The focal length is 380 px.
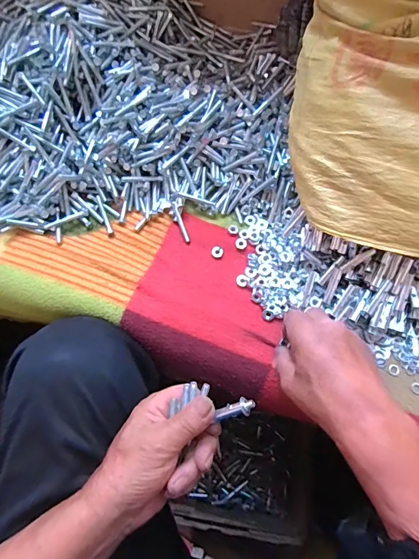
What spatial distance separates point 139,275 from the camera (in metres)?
0.469

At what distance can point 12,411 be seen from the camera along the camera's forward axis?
0.368m

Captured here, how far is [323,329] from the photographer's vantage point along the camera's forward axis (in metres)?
0.359

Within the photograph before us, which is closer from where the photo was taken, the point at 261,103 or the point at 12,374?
the point at 12,374

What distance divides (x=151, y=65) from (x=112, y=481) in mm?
487

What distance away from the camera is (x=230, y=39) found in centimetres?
54.9

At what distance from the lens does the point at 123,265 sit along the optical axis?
475 millimetres

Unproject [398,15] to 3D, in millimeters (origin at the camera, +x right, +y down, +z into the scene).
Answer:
(173, -242, 324)

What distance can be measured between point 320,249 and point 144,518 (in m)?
0.324

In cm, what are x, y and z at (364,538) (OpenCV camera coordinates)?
(12.7, 21.0, 32.1)

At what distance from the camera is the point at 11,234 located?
1.595 ft

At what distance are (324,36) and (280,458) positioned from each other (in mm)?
703

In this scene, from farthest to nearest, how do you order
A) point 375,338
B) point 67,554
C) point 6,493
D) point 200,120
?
point 200,120 → point 375,338 → point 6,493 → point 67,554

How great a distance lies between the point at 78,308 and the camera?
1.492 ft

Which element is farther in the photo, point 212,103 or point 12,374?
point 212,103

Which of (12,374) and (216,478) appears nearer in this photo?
(12,374)

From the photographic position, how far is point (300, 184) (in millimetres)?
429

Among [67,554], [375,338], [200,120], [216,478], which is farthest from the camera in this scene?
[216,478]

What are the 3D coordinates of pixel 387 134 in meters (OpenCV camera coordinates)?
(0.174, -0.143, 0.356)

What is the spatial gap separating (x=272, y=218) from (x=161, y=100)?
0.219 metres

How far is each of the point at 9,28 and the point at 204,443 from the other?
1.915 feet

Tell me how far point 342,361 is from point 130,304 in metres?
0.244

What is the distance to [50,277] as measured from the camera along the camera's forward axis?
0.465 meters
